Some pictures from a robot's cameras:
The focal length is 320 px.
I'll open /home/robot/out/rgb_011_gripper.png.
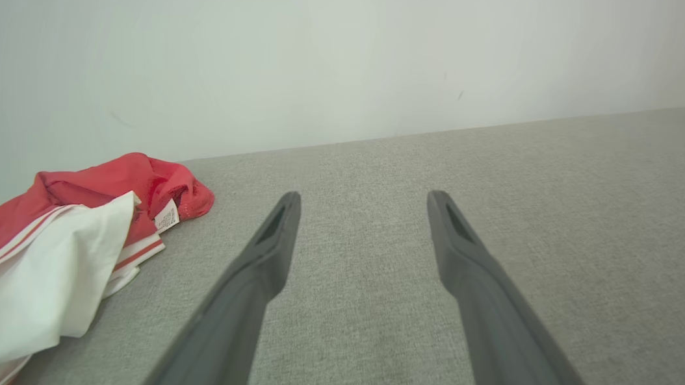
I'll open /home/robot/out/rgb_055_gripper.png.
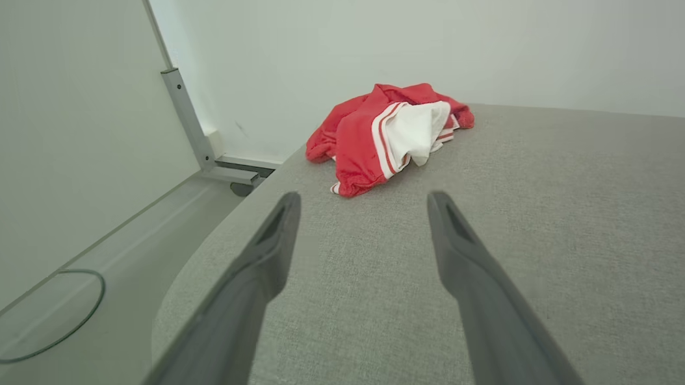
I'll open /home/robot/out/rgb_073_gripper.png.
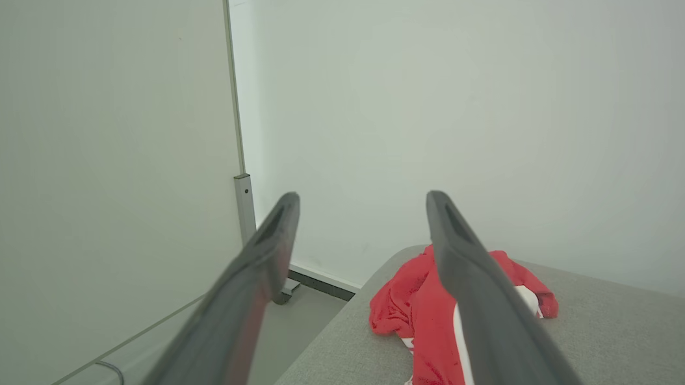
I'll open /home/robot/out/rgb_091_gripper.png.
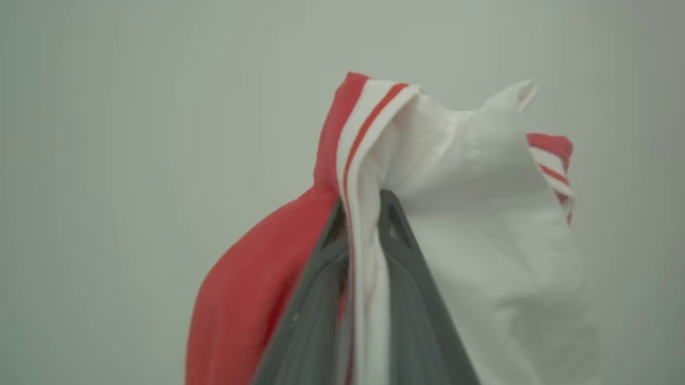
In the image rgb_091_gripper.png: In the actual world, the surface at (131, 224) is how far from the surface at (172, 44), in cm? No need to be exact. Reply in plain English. It comes to 23 cm.
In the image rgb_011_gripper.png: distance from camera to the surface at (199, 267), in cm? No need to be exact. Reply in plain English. The surface at (199, 267) sits about 24 cm away.
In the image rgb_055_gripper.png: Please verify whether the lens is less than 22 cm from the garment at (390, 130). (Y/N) N
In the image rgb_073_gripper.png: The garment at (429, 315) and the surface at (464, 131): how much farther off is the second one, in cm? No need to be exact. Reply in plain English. Roughly 30 cm.
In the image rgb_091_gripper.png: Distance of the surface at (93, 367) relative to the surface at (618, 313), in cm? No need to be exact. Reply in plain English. That's roughly 74 cm.
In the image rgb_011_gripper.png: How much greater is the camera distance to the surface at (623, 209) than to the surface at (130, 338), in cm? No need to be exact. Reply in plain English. Depth difference is 5 cm.
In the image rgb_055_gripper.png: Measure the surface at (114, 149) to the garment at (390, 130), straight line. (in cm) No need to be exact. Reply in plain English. Somewhere around 71 cm.
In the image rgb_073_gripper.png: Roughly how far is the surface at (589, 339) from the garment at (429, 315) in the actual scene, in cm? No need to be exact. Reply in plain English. Estimated: 20 cm.
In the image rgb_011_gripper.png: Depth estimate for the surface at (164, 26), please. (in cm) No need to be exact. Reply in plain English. It's 47 cm away.
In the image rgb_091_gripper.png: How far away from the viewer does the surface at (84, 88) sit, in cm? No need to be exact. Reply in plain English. 39 cm, roughly.
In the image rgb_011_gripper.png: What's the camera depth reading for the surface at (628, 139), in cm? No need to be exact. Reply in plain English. Its depth is about 35 cm.
